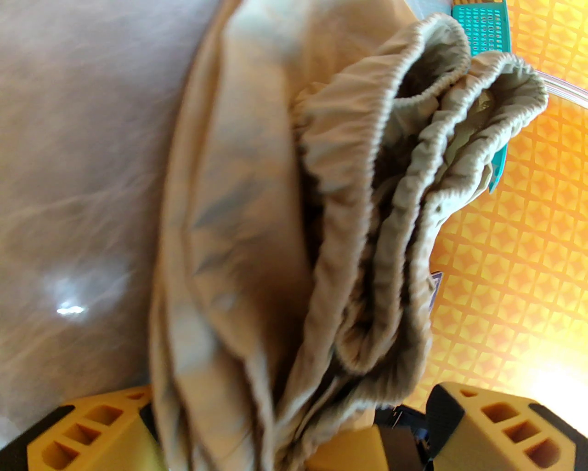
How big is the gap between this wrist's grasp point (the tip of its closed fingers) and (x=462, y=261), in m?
0.656

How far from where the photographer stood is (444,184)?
7.7cm

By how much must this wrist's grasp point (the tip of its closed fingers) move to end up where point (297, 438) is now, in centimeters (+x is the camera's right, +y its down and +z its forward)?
(0.7, 2.4, 0.2)

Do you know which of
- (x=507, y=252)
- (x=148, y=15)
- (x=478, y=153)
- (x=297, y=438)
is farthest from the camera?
(x=507, y=252)

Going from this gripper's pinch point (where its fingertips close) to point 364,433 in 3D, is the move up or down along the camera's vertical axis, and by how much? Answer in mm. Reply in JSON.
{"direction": "down", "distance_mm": 39}

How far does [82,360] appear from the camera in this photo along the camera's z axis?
6.6cm

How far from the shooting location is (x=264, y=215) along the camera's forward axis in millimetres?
77

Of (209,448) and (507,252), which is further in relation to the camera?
(507,252)

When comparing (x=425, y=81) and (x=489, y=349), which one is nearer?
(x=425, y=81)

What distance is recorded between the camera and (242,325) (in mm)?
77

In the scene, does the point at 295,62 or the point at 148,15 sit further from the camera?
the point at 295,62

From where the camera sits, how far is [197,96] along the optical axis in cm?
6.6

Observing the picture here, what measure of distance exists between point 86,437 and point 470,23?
0.586 m

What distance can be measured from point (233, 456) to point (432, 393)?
6.6cm

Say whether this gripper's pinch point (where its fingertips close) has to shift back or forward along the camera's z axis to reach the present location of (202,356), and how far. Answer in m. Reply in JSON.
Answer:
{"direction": "back", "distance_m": 0.020}

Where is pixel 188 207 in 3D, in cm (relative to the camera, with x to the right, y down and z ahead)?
(-2.5, -0.9, 6.8)

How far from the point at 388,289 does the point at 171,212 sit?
58 mm

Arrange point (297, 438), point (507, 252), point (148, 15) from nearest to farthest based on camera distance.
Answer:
1. point (148, 15)
2. point (297, 438)
3. point (507, 252)

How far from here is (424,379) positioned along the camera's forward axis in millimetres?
666

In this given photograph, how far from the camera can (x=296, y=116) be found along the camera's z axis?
0.080 meters

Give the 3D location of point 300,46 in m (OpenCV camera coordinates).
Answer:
(0.002, -0.064, 0.084)

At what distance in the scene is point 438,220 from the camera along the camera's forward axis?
3.07 inches

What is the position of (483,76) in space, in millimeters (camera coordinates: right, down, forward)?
(55, -49, 65)

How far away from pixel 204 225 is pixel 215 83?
3.5 centimetres

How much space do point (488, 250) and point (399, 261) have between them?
656 mm

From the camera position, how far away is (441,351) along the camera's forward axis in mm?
644
